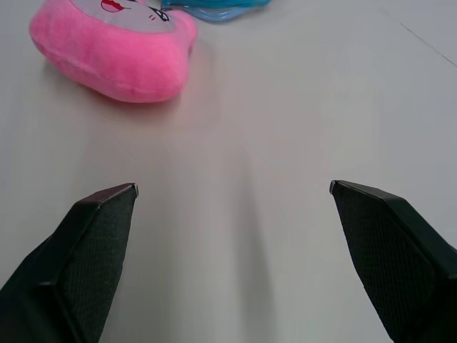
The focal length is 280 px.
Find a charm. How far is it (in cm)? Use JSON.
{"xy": [114, 50], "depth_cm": 15.9}
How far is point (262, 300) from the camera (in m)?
0.143
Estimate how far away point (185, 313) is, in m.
0.135
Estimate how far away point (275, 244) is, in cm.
15.7
